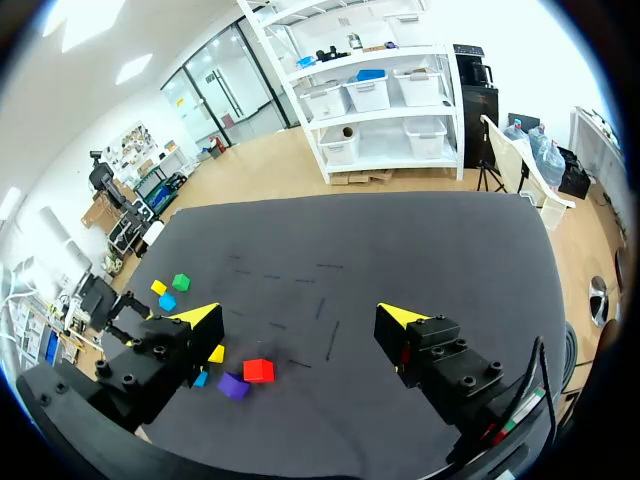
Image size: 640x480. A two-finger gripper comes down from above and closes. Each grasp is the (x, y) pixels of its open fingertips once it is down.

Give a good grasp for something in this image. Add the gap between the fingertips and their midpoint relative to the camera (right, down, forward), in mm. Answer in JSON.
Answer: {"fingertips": [[180, 295], [186, 274]], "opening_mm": 60, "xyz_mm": [-297, 127, 441]}

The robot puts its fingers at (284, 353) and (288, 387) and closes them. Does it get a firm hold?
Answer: No

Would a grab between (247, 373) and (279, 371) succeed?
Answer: Yes

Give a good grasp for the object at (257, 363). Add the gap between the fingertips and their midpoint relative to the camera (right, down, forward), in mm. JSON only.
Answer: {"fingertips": [[259, 353], [264, 393]], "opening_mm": 64, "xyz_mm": [-63, 199, 246]}

